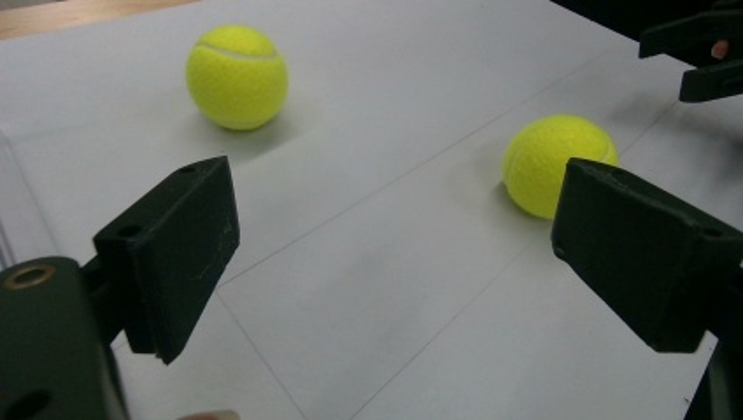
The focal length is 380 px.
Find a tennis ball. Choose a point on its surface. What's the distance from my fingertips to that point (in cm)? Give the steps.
Where the fingertips would meet: pixel (388, 193), depth ~ 10.8 cm
Tennis ball: pixel (235, 67), depth ~ 23.0 cm
Ahead = object depth - fingertip depth = 23.0 - 10.8 = 12.2 cm
Right of the fingertips ~ -8.7 cm
Down from the fingertips ~ -8.2 cm
Distance = sqrt(ahead**2 + right**2 + down**2) = sqrt(12.2**2 + (-8.7)**2 + (-8.2)**2) = 17.1 cm
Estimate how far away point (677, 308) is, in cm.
6.8
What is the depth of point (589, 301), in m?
0.225
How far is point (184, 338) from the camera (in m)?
0.075
